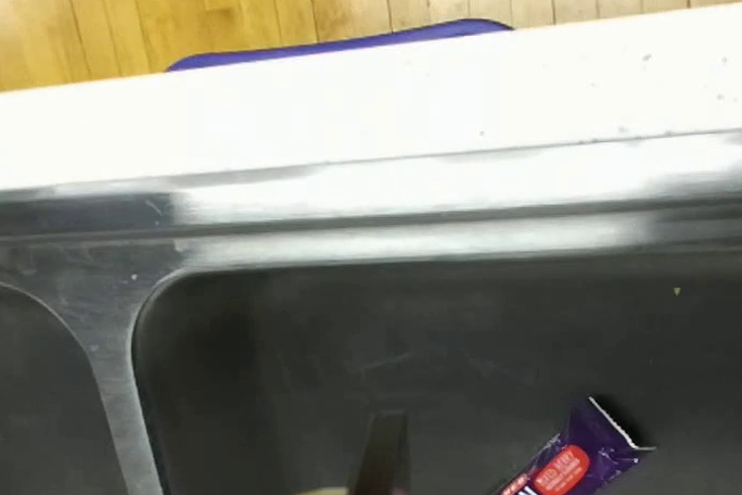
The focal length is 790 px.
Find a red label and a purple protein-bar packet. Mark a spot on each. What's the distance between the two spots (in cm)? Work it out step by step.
Red label: pixel (558, 478), depth ≈ 45.9 cm
Purple protein-bar packet: pixel (591, 451), depth ≈ 45.3 cm
Offset in the image plane ≈ 2.5 cm
Depth offset = 45.9 - 45.3 = 0.6 cm
Straight-line distance = √(offset in the image plane² + depth offset²) = √(2.5² + 0.6²) = 2.6 cm
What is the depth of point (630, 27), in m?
0.263
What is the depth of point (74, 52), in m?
1.338
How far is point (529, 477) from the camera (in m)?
0.466
